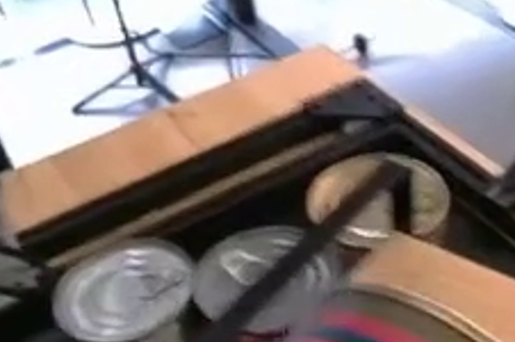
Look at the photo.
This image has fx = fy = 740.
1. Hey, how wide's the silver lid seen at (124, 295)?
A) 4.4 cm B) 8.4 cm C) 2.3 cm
B) 8.4 cm
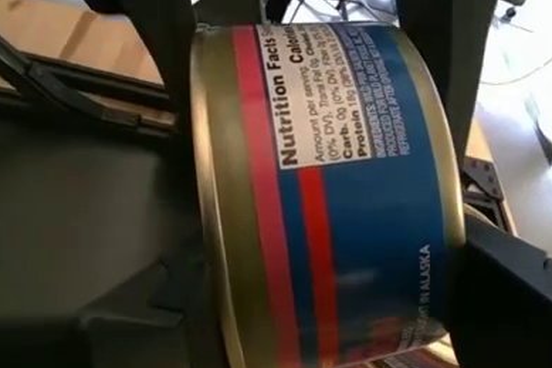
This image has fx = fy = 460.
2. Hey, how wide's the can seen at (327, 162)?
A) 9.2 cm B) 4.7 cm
B) 4.7 cm
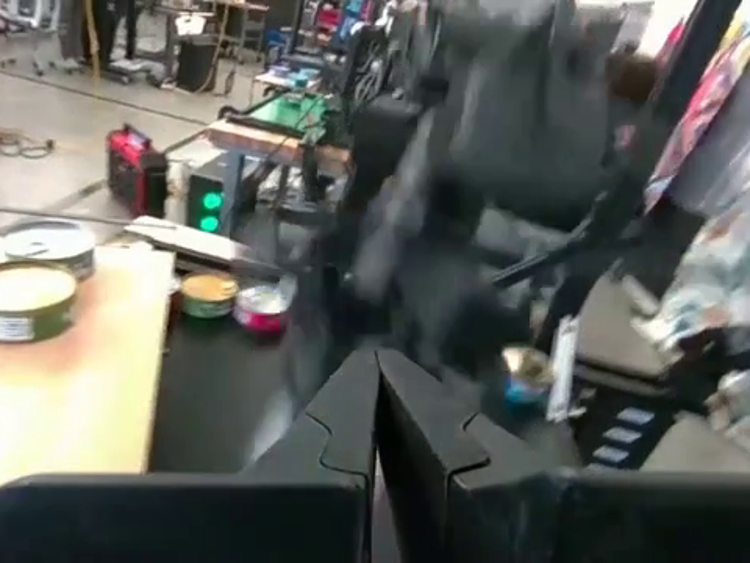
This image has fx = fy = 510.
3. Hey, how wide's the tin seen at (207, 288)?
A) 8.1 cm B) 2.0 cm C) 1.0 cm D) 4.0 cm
A) 8.1 cm
